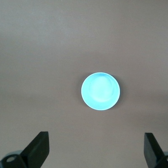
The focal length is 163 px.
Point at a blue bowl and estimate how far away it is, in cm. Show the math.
Location: (100, 91)
Edges: (81, 91), (119, 91)
Size in the image = 119 - 81 = 38 px
True size: about 12.6 cm
Depth = focal length * true size / size in the image = 163 * 12.6 / 38 = 54.0 cm
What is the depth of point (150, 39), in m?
0.52
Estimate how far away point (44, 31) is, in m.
0.53
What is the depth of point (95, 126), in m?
0.56
